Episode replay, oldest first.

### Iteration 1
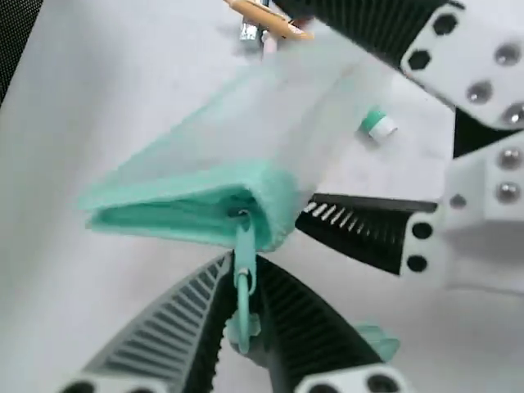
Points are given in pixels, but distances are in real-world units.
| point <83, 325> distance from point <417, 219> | 33 cm |
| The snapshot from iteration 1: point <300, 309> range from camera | 10 cm |

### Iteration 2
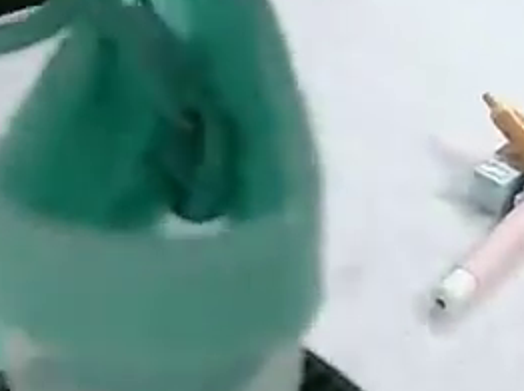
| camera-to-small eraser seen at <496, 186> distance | 31 cm |
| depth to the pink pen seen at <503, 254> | 29 cm |
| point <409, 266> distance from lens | 29 cm |
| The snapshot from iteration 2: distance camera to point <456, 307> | 28 cm |

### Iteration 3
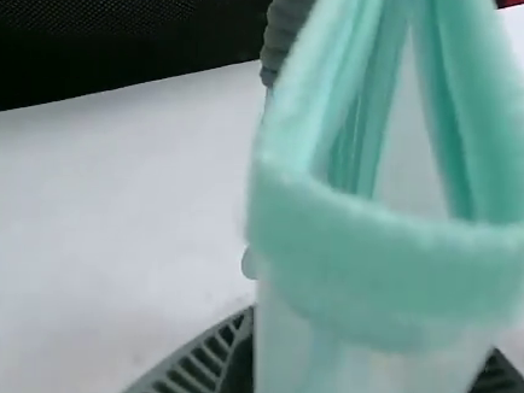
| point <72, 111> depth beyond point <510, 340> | 8 cm |
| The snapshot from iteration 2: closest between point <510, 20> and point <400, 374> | Point <400, 374> |
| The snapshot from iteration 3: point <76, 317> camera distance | 25 cm |

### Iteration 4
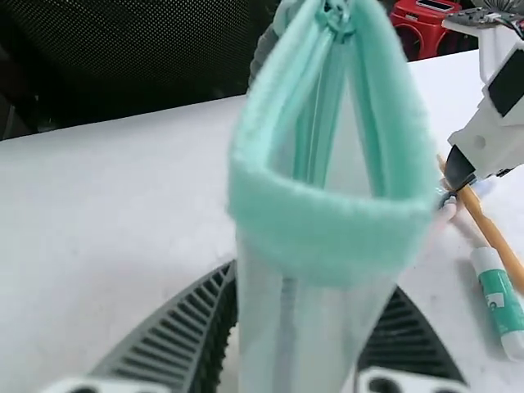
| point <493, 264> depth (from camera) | 22 cm |
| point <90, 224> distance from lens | 26 cm |
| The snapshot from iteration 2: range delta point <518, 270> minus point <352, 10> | -6 cm |

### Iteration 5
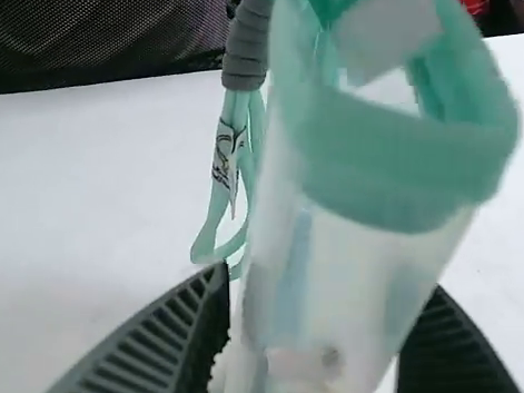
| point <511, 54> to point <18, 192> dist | 41 cm |

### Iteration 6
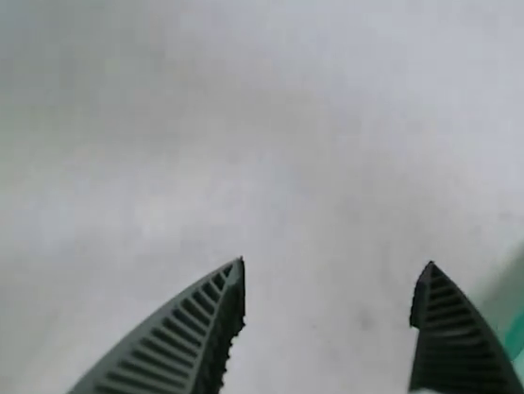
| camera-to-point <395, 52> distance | 16 cm |
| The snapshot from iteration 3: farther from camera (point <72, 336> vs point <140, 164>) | Point <140, 164> |
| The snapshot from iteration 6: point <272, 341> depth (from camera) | 18 cm |
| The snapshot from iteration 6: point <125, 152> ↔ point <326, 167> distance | 8 cm |
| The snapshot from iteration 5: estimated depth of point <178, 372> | 9 cm |
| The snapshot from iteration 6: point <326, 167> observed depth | 16 cm |
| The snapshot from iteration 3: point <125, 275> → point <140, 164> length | 7 cm |
